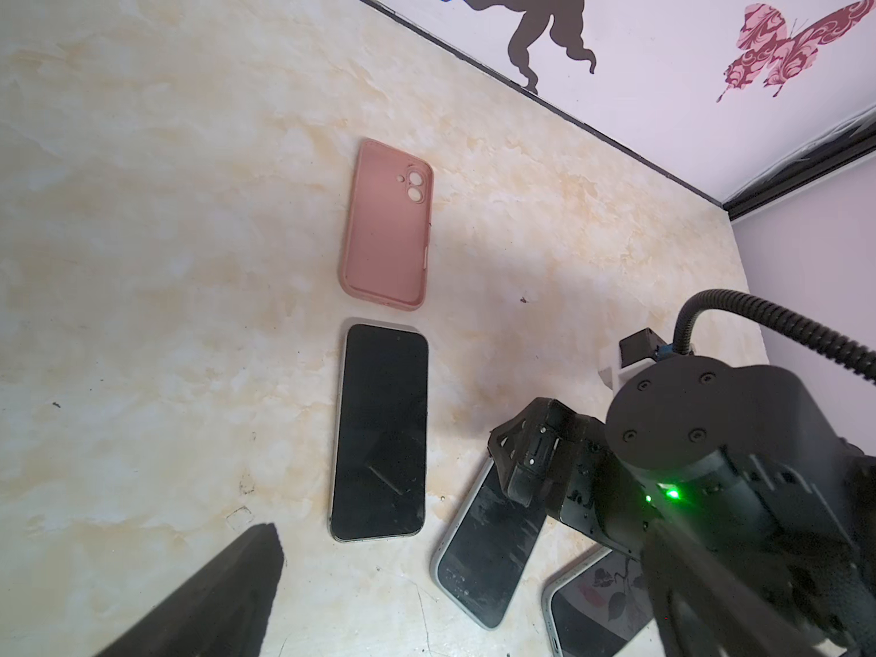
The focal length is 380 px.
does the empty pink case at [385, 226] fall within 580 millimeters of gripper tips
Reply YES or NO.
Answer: YES
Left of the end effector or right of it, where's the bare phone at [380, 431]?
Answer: left
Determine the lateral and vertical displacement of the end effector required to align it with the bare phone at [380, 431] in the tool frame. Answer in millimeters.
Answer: 57 to the left / 109 down
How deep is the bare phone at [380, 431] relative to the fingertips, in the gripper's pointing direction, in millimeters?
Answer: 167
